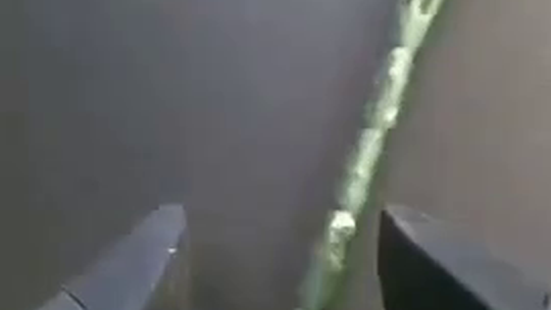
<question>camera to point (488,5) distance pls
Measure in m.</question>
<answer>0.146 m.</answer>
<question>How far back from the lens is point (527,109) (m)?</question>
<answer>0.134 m.</answer>
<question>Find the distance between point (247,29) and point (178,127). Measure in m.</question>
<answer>0.028 m.</answer>
